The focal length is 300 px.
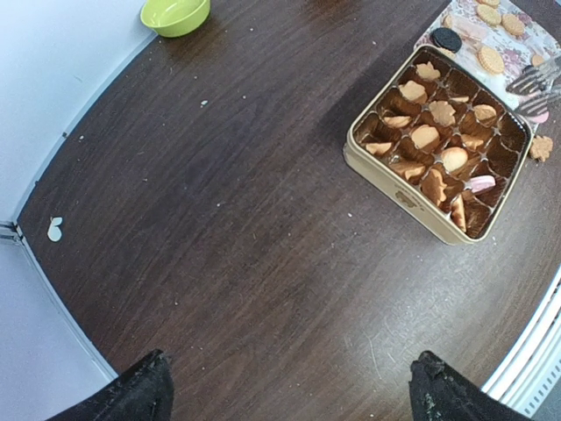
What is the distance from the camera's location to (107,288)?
13.34 inches

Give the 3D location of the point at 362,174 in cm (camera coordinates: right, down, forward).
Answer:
(8.4, -5.1, 32.7)

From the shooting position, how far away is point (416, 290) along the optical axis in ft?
1.019

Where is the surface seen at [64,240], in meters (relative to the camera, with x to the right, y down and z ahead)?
(-0.335, 0.031, 0.354)

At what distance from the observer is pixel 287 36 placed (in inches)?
14.40

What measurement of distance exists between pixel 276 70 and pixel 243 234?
0.219m

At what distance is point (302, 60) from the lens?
35.8 cm

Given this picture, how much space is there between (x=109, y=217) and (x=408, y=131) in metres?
0.388

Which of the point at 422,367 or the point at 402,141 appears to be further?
the point at 402,141

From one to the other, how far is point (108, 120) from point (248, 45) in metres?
0.237

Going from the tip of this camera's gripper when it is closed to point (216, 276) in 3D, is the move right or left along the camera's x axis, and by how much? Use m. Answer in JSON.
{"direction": "left", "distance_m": 0.085}

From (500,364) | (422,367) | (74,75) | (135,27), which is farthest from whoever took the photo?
(135,27)

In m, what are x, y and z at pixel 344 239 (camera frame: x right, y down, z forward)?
(0.062, 0.022, 0.325)

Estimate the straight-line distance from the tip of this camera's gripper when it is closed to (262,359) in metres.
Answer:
0.247

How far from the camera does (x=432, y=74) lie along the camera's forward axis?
0.998 ft

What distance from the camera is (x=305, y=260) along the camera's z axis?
1.066ft

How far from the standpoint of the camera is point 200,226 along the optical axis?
0.339 metres

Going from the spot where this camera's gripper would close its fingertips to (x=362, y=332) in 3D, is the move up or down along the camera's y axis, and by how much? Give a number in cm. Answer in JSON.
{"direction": "down", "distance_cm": 7.4}

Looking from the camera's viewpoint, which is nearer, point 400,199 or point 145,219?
point 400,199

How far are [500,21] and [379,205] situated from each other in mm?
414

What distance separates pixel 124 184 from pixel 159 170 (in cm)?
5.7

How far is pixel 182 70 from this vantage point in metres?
0.372

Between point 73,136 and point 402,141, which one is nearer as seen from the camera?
point 402,141

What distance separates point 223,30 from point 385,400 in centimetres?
55.2

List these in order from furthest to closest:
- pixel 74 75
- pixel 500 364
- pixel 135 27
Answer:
1. pixel 135 27
2. pixel 74 75
3. pixel 500 364

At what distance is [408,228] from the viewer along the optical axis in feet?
1.052

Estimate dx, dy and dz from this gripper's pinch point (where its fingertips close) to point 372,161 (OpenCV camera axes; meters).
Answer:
(0.082, -0.111, 0.189)
